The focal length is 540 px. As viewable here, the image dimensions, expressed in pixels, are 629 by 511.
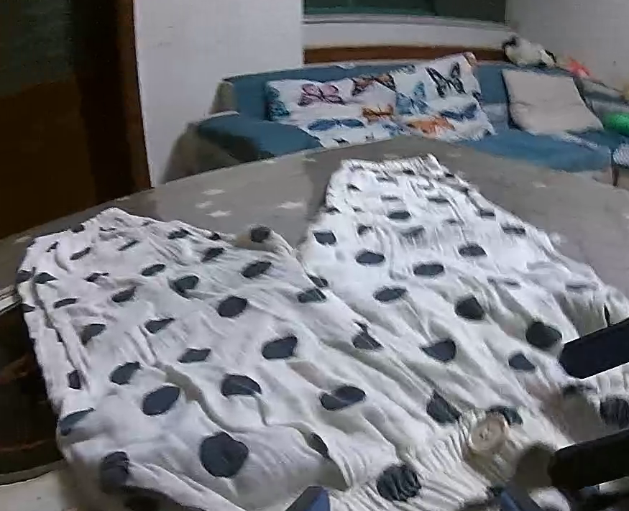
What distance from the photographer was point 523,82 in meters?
2.788

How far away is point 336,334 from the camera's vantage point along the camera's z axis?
0.920 feet

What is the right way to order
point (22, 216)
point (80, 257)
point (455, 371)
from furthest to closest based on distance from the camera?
point (22, 216), point (80, 257), point (455, 371)

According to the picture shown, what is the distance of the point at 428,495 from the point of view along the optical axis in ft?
0.549

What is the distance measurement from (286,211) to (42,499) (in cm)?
36.9

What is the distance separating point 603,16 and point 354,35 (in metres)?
1.606

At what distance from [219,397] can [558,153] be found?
7.846ft

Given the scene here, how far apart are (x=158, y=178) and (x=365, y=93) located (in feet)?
3.230

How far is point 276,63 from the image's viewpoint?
2.387 m

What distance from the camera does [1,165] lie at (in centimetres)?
207.6

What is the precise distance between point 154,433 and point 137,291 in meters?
0.188

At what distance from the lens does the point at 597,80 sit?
3065 mm

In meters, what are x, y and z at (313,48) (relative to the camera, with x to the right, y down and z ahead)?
(-0.045, -1.156, 2.815)

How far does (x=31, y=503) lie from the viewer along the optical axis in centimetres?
20.1

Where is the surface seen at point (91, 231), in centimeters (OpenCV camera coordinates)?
(-22.7, -3.4, 51.1)

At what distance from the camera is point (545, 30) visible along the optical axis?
3.338m

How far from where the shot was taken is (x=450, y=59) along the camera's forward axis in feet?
8.389

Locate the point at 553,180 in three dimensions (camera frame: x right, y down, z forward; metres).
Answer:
(0.278, -0.099, 0.590)

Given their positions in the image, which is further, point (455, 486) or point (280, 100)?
point (280, 100)

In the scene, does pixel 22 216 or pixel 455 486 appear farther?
pixel 22 216

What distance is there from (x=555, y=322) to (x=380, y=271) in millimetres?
126

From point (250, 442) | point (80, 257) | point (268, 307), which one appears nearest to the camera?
point (250, 442)

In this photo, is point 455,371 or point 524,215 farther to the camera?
point 524,215
